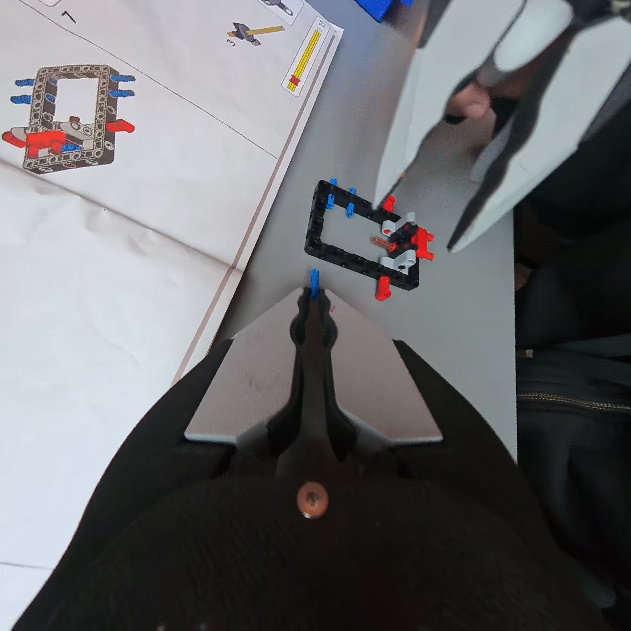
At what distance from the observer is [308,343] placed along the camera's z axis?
0.508ft

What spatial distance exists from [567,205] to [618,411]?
0.224 metres

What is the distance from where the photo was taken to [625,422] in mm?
211

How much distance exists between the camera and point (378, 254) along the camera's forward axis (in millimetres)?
198

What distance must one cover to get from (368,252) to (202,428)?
6.35 inches

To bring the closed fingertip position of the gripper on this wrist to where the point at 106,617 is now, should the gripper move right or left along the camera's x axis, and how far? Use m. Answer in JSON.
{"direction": "left", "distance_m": 0.029}

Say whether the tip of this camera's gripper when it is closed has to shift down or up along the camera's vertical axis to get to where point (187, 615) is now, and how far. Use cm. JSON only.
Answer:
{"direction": "down", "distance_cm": 5.8}

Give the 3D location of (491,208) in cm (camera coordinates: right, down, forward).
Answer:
(8.3, -5.1, 12.5)

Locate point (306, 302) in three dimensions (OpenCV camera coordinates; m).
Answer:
(-0.004, -0.006, 0.129)

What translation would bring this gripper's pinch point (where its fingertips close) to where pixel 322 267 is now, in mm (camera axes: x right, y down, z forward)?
(5, -16, 20)

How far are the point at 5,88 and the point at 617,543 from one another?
440 millimetres

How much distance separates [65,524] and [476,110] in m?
0.293

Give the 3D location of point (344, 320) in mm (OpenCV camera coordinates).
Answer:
(12, 2, 106)

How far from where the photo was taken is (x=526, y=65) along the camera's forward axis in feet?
0.471

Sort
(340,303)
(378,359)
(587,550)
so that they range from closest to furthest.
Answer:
(378,359) → (340,303) → (587,550)

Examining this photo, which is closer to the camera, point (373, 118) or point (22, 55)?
point (22, 55)

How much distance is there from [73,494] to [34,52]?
0.196 meters

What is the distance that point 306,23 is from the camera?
223mm

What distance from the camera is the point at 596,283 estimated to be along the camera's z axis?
25.0cm

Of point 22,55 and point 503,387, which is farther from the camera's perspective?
point 503,387

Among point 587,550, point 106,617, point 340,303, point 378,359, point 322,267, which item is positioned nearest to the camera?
point 106,617

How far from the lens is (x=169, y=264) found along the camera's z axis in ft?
0.402

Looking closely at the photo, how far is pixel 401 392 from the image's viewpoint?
0.249 feet

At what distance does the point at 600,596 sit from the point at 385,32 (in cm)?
51.7

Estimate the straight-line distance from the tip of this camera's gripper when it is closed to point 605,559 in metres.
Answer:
0.281

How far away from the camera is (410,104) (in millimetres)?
118

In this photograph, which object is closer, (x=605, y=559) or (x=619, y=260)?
(x=605, y=559)
